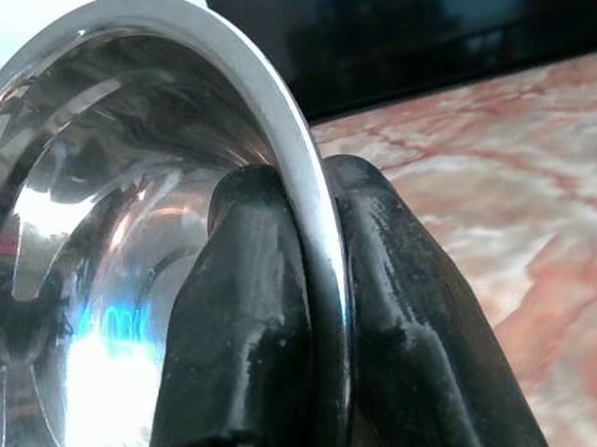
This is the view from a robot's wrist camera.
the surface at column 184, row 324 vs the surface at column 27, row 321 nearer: The surface at column 184, row 324.
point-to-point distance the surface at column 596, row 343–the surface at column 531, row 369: 3.5 centimetres.
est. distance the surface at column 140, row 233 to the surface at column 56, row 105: 4.4 centimetres.
